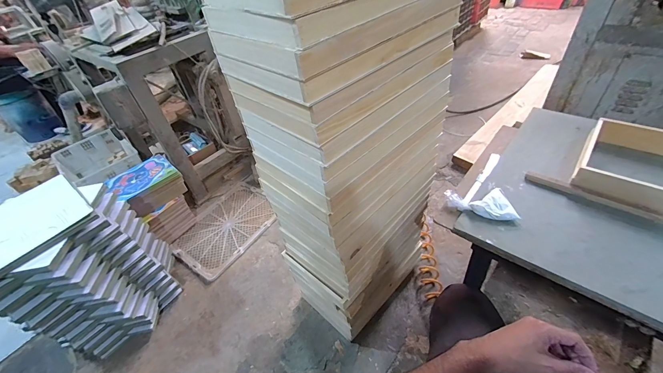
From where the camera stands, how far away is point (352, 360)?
0.92 metres

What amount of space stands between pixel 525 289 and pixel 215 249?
47.64 inches

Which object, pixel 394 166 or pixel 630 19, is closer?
pixel 394 166

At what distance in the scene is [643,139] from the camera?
747 millimetres

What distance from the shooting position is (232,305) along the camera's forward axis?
109.4 centimetres

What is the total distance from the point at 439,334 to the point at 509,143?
565mm

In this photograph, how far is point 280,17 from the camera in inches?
13.39

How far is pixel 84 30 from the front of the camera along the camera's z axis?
1.18 metres

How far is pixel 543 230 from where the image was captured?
0.63m

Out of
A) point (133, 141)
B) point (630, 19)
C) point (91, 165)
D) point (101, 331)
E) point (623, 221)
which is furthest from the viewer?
point (91, 165)

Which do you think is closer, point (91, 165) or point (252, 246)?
point (252, 246)

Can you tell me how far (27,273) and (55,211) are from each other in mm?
182

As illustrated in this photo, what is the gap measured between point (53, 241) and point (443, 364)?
93.2 centimetres

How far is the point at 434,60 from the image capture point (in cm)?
57.7

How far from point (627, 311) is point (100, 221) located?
122.8 centimetres

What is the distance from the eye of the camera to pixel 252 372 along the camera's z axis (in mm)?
918

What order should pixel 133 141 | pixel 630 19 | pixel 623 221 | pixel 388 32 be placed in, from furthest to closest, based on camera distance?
pixel 133 141 → pixel 630 19 → pixel 623 221 → pixel 388 32

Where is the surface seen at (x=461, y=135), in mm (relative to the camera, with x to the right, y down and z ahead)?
(729, -288, 1640)

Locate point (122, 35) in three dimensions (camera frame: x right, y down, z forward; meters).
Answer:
(-0.761, -0.552, 1.069)

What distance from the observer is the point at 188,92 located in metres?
1.54

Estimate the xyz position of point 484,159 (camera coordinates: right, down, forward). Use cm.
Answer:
(43.0, -7.6, 82.4)

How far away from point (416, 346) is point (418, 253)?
0.995ft
